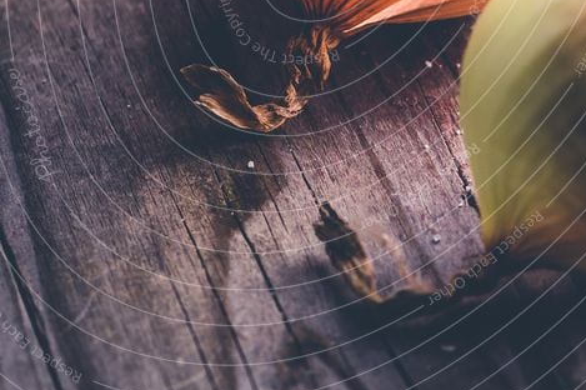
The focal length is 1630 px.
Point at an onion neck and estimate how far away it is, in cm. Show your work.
Position in the image: (276, 111)
Endpoints: (204, 109), (331, 60)
Size in the image = √((331 - 204)² + (109 - 60)²) = 136 px
Real size ≈ 2.7 cm
Depth = focal length · real size / size in the image = 1630 · 2.7 / 136 = 32.4 cm
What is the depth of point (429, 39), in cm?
33.8
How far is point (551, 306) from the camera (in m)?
0.305
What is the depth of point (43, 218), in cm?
31.8
